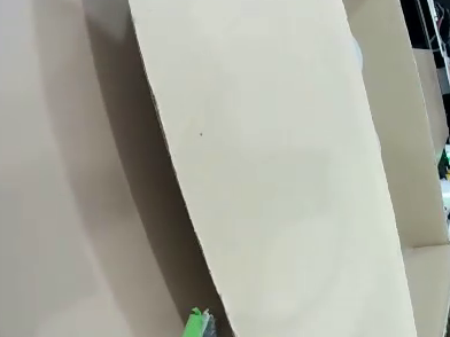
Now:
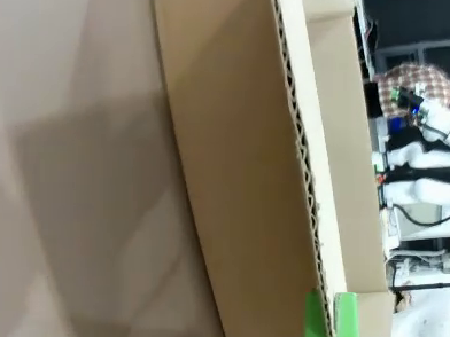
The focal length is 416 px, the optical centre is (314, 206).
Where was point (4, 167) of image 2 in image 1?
out of view
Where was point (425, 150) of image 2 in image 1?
out of view
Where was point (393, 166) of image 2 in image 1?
out of view
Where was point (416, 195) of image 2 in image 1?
out of view
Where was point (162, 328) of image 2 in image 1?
out of view
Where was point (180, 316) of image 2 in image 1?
out of view
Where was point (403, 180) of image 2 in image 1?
out of view
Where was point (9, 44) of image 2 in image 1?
out of view
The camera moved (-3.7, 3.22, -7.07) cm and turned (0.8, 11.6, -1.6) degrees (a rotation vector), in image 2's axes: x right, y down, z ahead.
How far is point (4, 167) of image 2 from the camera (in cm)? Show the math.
In image 1: out of view, so can't triangulate
Estimated depth ≈ 12.6 cm
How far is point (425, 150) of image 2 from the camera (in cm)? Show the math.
In image 1: out of view, so can't triangulate
Estimated depth ≈ 283.3 cm
